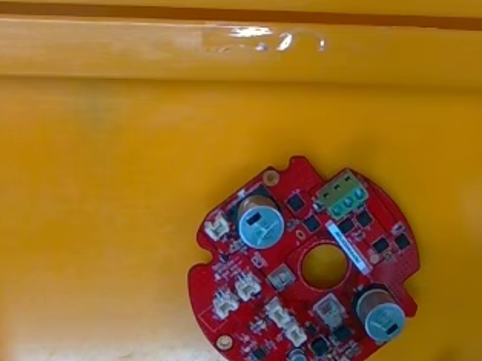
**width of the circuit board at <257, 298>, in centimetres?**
Close to 9.0 cm.

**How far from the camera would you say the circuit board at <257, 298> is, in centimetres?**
23.7 cm from the camera.

